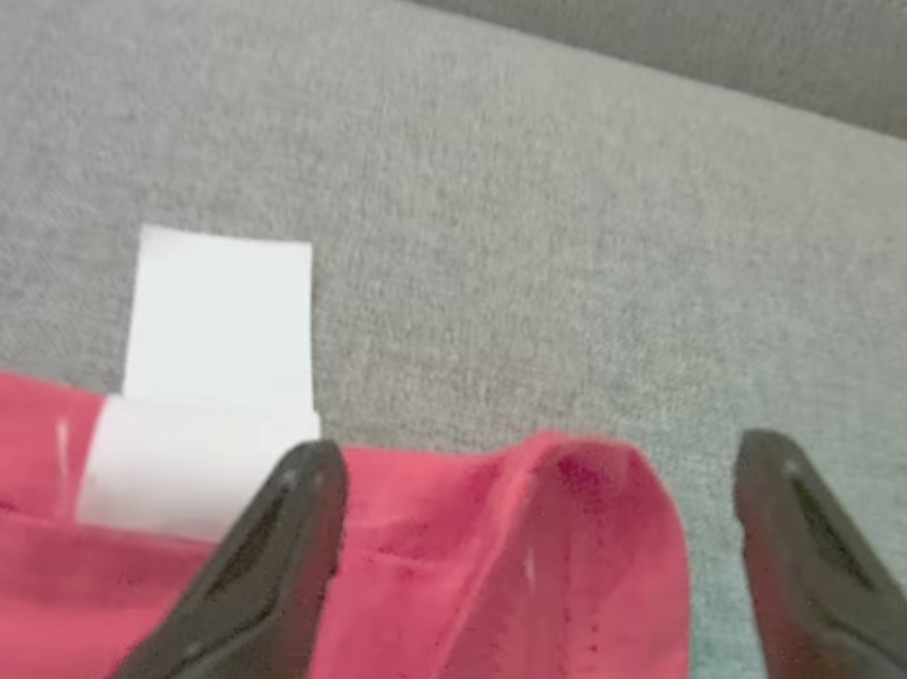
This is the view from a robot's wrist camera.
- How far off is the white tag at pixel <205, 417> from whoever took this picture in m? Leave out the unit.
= 0.120
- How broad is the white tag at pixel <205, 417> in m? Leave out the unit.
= 0.026
